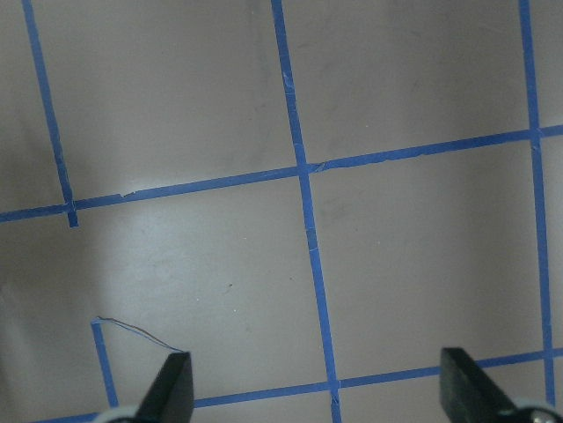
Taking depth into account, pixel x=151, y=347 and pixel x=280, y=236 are 7.4 in apart.
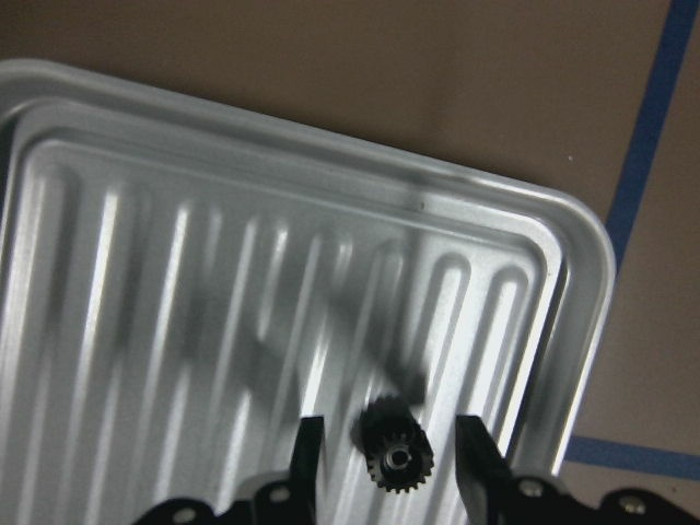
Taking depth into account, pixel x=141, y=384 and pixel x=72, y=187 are 2.5 in apart.
